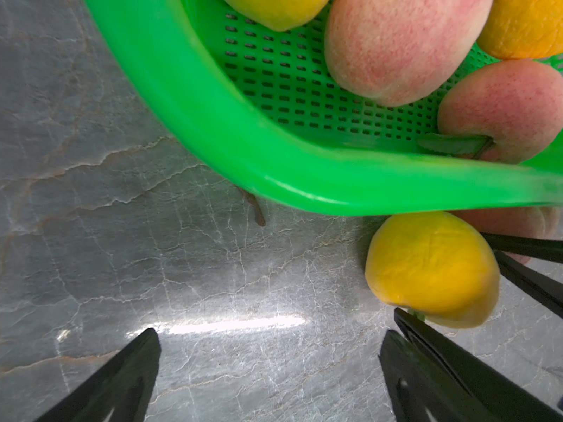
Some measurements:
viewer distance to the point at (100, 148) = 11.3 cm
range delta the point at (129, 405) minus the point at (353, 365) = -11.8 cm
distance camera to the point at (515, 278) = 17.5 cm
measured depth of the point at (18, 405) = 10.4 cm
